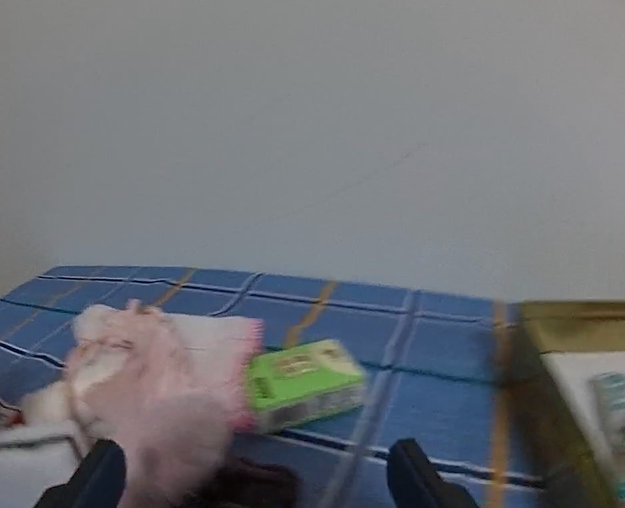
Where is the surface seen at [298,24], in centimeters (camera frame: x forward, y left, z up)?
(34.5, 0.5, 21.8)

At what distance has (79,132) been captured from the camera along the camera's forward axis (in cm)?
47.1

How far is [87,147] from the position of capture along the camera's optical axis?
18.79 inches

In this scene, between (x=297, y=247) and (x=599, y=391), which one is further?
(x=297, y=247)

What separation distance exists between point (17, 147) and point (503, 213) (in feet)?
2.212

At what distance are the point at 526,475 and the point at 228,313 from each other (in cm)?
32.4

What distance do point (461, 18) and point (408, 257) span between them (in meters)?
0.240

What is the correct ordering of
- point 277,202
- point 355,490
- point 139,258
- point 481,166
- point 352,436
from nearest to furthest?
point 355,490, point 352,436, point 481,166, point 277,202, point 139,258

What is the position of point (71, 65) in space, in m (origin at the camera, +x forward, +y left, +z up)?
(0.433, 0.299, 0.266)

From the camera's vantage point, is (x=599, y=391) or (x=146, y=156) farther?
(x=146, y=156)

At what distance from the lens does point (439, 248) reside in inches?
15.41

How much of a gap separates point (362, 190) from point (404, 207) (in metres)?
0.043

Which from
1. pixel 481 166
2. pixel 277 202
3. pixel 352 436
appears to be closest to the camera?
pixel 352 436

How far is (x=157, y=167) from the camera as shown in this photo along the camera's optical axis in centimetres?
45.6

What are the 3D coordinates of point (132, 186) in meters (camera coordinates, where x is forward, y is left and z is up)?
(0.478, 0.221, 0.091)

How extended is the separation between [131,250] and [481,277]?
43.4 centimetres

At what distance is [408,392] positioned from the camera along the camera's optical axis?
0.305m

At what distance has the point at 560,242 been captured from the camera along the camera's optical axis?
1.121ft

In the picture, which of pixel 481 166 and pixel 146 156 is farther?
pixel 146 156

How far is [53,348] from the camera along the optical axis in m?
0.384

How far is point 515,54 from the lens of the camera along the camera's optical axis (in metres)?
0.295

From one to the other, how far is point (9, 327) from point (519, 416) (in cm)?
59.3

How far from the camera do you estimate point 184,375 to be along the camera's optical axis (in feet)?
0.820
